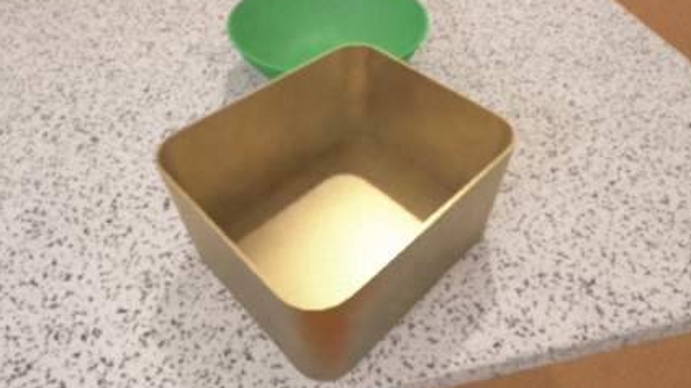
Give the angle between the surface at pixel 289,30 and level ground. 42 degrees
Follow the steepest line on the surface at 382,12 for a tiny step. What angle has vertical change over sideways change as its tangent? 55 degrees
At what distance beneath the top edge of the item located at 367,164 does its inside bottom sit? 9cm
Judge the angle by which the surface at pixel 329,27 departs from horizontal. 38 degrees
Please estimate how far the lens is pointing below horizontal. 50 degrees
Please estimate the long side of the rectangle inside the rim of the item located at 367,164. 16cm
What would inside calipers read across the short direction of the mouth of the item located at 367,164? 14cm
